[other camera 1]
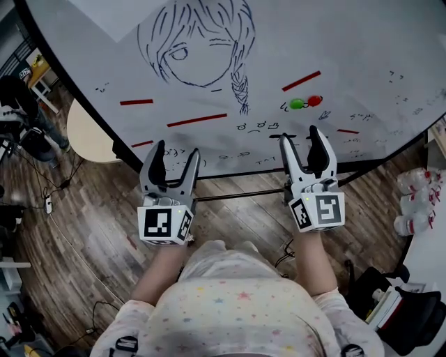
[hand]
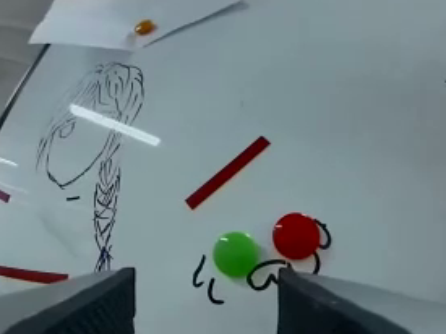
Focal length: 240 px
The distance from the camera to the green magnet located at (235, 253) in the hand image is 15.1 centimetres.
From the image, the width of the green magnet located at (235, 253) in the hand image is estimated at 3.1 centimetres.
